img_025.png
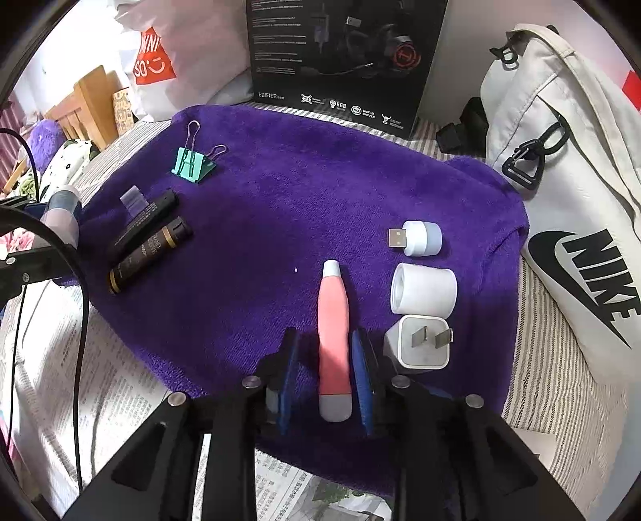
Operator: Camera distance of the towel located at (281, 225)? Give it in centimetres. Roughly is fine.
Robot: Roughly 17 centimeters from the viewpoint.
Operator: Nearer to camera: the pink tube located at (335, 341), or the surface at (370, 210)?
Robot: The nearer one is the pink tube located at (335, 341).
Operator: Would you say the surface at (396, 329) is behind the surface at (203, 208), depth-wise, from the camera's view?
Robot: No.
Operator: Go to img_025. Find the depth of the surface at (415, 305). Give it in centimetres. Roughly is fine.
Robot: 12 centimeters from the camera.
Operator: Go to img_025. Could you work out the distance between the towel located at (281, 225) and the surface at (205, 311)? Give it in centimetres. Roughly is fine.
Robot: About 8 centimeters.
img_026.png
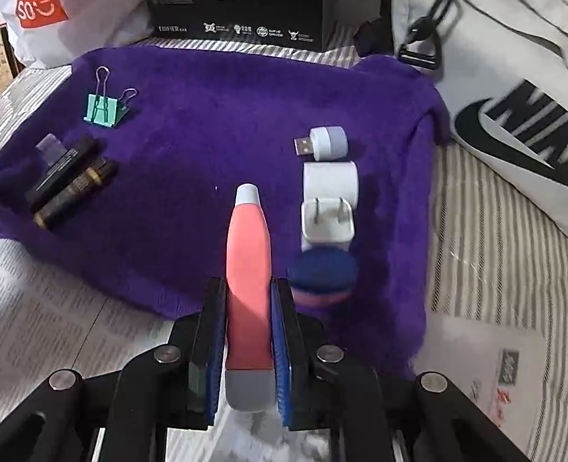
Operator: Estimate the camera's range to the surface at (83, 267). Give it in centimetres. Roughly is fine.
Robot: 16 centimeters from the camera.
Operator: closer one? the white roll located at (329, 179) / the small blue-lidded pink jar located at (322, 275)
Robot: It's the small blue-lidded pink jar.
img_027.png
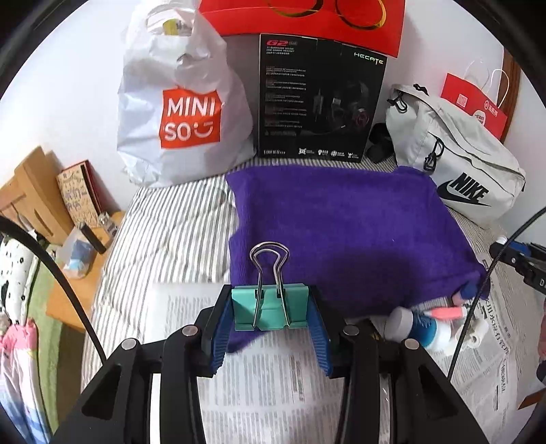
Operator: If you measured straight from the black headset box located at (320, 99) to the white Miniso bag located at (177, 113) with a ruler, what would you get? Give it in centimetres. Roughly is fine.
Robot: Looks like 22 centimeters.
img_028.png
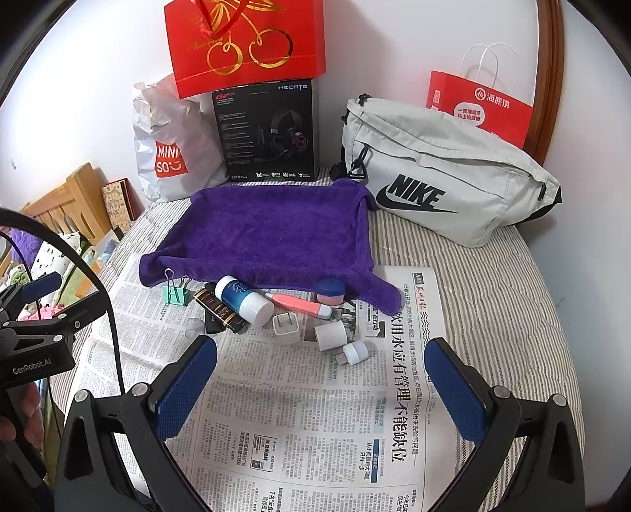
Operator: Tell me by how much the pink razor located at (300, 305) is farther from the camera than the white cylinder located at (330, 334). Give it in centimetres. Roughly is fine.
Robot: Depth difference is 5 centimeters.
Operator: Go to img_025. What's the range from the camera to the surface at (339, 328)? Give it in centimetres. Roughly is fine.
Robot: Looks like 12 centimeters.
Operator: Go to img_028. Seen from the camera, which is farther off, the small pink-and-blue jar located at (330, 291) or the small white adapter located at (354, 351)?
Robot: The small pink-and-blue jar is farther.
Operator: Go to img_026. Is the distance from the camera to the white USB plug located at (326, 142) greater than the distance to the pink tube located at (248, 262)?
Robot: Yes.
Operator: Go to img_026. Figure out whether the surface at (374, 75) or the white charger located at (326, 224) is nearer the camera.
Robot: Pretty sure it's the white charger located at (326, 224).
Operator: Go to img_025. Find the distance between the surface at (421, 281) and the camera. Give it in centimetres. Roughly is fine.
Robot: I'd say 12 centimeters.
